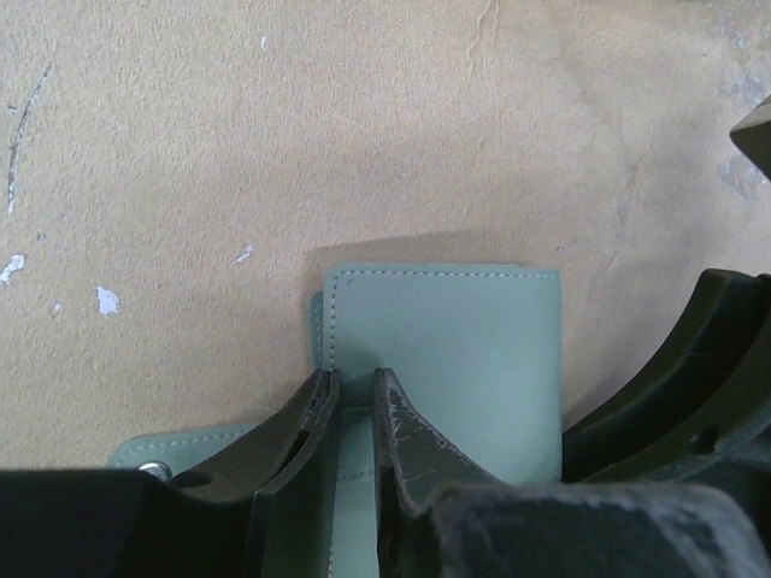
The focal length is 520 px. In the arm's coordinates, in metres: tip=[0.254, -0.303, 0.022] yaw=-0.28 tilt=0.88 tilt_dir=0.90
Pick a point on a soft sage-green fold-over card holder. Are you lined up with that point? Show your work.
Soft sage-green fold-over card holder: pixel (454, 324)
Spot straight below the gripper: (338, 373)
Error right in the image ≈ 0.028 m
Error up in the image ≈ 0.016 m
Image right, in the arm's axes = (cos(yaw), sin(yaw)) = (cos(-0.28), sin(-0.28)) = (0.961, -0.276)
Image up, in the arm's axes = (-sin(yaw), cos(yaw)) = (0.276, 0.961)
Move = error right · image right + error up · image up = 0.028 · (0.961, -0.276) + 0.016 · (0.276, 0.961) = (0.031, 0.008) m
New position = tip + move = (0.254, -0.303) + (0.031, 0.008) = (0.285, -0.295) m
Distance to move = √(0.031² + 0.008²) = 0.032 m
Lined up (within 0.02 m)? 0.032 ≥ 0.02, so no
